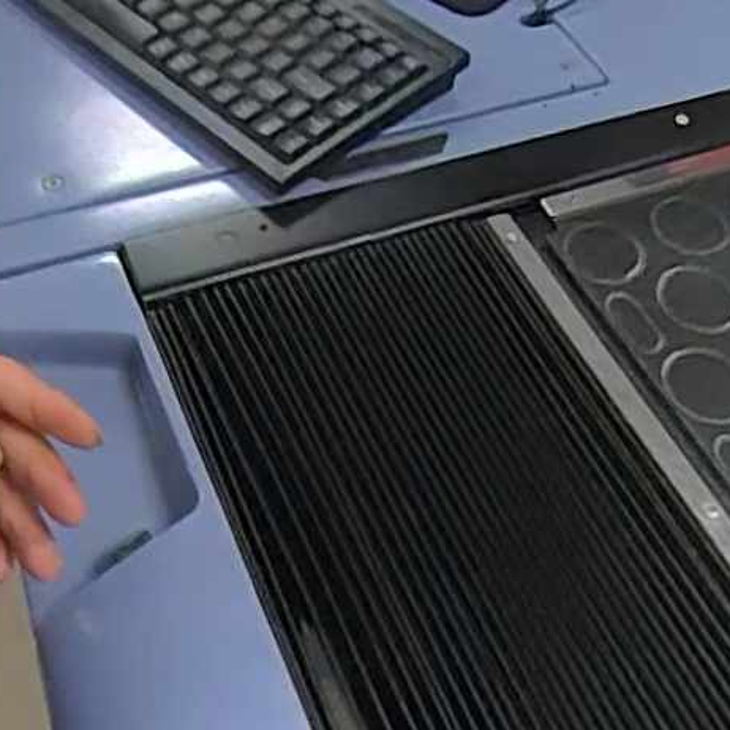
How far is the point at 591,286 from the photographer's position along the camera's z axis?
475 millimetres

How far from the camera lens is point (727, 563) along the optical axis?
1.277 feet

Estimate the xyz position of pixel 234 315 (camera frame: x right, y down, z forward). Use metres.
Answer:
(-0.060, -0.023, 0.441)

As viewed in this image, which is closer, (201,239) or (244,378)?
(244,378)

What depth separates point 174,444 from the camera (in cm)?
40.9

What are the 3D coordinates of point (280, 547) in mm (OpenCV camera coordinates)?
(-34, 72, 384)

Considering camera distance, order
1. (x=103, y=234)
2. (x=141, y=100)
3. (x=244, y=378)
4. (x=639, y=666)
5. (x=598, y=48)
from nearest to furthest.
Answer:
(x=639, y=666) → (x=244, y=378) → (x=103, y=234) → (x=141, y=100) → (x=598, y=48)

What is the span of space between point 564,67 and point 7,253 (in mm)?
340

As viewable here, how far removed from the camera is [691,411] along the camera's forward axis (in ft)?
1.43

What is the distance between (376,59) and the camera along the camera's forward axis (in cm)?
52.2

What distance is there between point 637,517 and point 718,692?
7.2cm

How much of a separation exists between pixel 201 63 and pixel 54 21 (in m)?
0.11

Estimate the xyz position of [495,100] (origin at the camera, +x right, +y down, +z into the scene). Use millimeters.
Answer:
(75, -153, 553)

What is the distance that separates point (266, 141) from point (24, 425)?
21.2 centimetres

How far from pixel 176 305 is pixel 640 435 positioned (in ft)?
0.71

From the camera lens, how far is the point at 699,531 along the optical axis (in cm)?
39.6

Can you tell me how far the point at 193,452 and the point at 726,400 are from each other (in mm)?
241

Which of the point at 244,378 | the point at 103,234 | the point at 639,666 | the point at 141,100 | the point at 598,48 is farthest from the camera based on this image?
the point at 598,48

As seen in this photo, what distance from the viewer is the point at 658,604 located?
0.38 metres

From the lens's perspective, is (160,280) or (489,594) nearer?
(489,594)

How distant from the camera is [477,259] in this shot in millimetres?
471

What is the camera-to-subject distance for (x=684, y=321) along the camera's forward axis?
468mm
